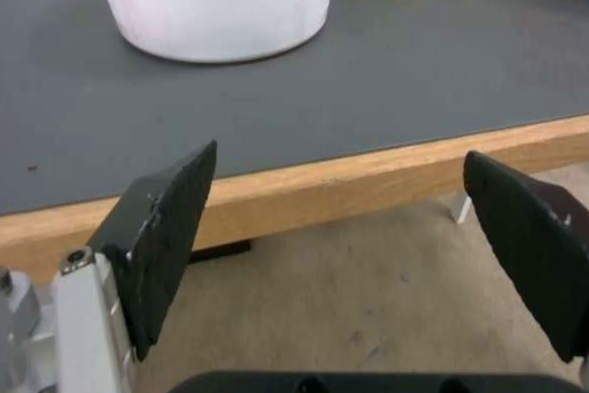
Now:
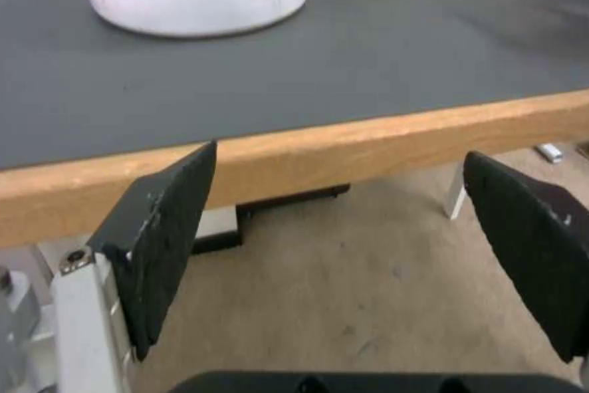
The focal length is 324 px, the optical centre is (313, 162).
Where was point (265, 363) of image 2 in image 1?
[274, 369]
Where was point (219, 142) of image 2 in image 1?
[254, 174]
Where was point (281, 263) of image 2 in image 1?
[289, 268]
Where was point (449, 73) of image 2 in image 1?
[471, 96]
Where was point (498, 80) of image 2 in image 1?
[518, 103]
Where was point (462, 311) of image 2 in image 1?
[470, 316]
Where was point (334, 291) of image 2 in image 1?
[341, 296]
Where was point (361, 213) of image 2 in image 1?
[368, 217]
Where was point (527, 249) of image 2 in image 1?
on the gripper
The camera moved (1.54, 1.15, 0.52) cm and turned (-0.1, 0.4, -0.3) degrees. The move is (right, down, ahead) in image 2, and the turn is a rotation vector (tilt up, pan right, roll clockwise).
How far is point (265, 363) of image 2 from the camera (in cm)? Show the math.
Match in image 1: (274, 369)
Lens distortion: small, but non-square pixels can throw off triangulation
Depth by eye ≈ 86.4 cm
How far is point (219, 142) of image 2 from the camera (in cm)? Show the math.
Match in image 1: (254, 174)
Lens distortion: small
Corrected for the turn = (254, 174) rotated by (0.1, -0.4, 0.3) degrees = (252, 173)
Shift in x = 252 - 219 = 33 px
Pixels from centre = 252 - 313 = -61 px
Depth = (focal length × move right - pixels from centre × move ahead) / shift = (324 × 1.54 - (-61) × 0.52) / 33 = (498.96 - (-31.72)) / 33 = 530.68 / 33 = 16.1 cm
